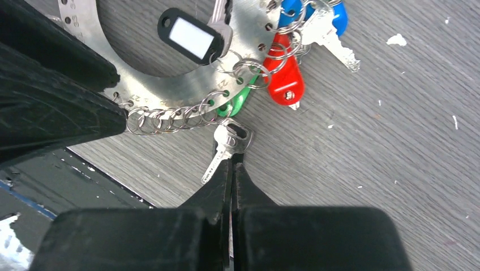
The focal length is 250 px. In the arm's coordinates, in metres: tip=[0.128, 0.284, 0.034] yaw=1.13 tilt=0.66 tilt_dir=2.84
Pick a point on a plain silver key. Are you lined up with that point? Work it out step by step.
Plain silver key: at (234, 144)
Going straight down, the gripper lands at: (235, 158)
Offset right in the image ≈ -0.002 m
Offset up in the image ≈ 0.010 m
Image right, in the arm's axes = (cos(yaw), sin(yaw)) = (cos(1.13), sin(1.13)) = (0.427, 0.904)
Image up, in the arm's axes = (-sin(yaw), cos(yaw)) = (-0.904, 0.427)
Move = offset right × image right + offset up × image up = -0.002 × (0.427, 0.904) + 0.010 × (-0.904, 0.427) = (-0.010, 0.002) m
New position = tip + move = (0.128, 0.284) + (-0.010, 0.002) = (0.118, 0.286) m
Distance to move = √((-0.010)² + 0.002²) = 0.010 m
Lined up (within 0.02 m)? 0.010 < 0.02, so yes
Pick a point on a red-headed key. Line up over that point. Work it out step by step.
Red-headed key: at (285, 88)
Going straight down, the gripper lands at: (235, 158)
Offset right in the image ≈ 0.031 m
Offset up in the image ≈ 0.047 m
Image right, in the arm's axes = (cos(yaw), sin(yaw)) = (cos(1.13), sin(1.13)) = (0.427, 0.904)
Image up, in the arm's axes = (-sin(yaw), cos(yaw)) = (-0.904, 0.427)
Move = offset right × image right + offset up × image up = 0.031 × (0.427, 0.904) + 0.047 × (-0.904, 0.427) = (-0.029, 0.048) m
New position = tip + move = (0.128, 0.284) + (-0.029, 0.048) = (0.099, 0.332) m
Distance to move = √((-0.029)² + 0.048²) = 0.056 m
Already lined up (within 0.02 m)? 0.056 ≥ 0.02, so no
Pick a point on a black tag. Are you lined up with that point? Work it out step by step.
Black tag: at (184, 32)
Going straight down, the gripper lands at: (235, 158)
Offset right in the image ≈ -0.030 m
Offset up in the image ≈ 0.081 m
Image right, in the arm's axes = (cos(yaw), sin(yaw)) = (cos(1.13), sin(1.13)) = (0.427, 0.904)
Image up, in the arm's axes = (-sin(yaw), cos(yaw)) = (-0.904, 0.427)
Move = offset right × image right + offset up × image up = -0.030 × (0.427, 0.904) + 0.081 × (-0.904, 0.427) = (-0.086, 0.007) m
New position = tip + move = (0.128, 0.284) + (-0.086, 0.007) = (0.042, 0.291) m
Distance to move = √((-0.086)² + 0.007²) = 0.086 m
Lined up (within 0.02 m)? 0.086 ≥ 0.02, so no
